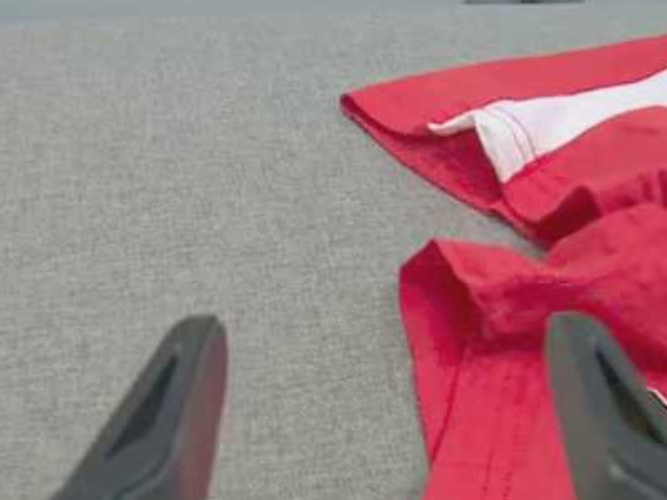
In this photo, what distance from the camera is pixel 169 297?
237 millimetres

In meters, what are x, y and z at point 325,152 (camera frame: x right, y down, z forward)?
(-0.002, -0.034, 0.290)

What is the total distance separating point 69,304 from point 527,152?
0.144m

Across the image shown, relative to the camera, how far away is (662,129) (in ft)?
0.803

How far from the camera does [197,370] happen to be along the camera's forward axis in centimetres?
9.3

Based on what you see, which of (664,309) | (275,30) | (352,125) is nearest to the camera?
(664,309)

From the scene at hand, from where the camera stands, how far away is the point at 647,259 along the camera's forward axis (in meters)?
0.198

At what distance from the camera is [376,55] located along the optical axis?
1.143 feet

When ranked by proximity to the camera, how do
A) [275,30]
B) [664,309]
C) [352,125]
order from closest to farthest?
1. [664,309]
2. [352,125]
3. [275,30]

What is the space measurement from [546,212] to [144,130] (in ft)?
0.479

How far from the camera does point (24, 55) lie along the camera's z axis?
0.341 metres

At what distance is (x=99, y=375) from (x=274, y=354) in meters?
0.045

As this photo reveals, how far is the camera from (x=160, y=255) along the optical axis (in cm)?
24.9

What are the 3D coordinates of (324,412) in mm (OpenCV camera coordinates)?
(-2, 41, 209)

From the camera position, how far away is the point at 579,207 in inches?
8.78

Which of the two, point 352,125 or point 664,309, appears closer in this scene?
point 664,309

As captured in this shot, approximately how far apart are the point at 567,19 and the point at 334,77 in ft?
0.430

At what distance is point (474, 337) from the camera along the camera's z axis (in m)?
0.219

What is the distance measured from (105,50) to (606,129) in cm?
20.5

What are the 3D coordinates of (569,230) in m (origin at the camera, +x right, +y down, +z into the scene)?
(0.068, -0.006, 0.234)

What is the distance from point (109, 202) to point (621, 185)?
0.157 metres

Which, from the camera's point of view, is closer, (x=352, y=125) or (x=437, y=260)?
(x=437, y=260)
